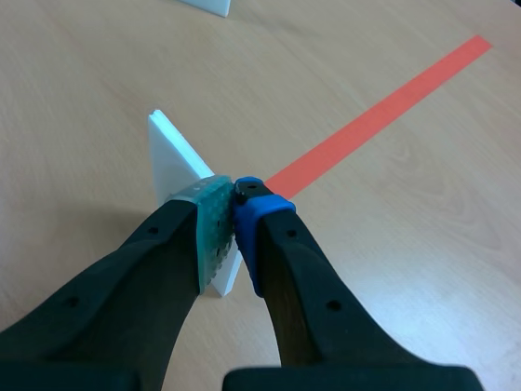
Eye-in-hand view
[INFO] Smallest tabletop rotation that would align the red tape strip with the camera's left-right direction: 40 deg
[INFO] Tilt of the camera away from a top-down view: 26 deg
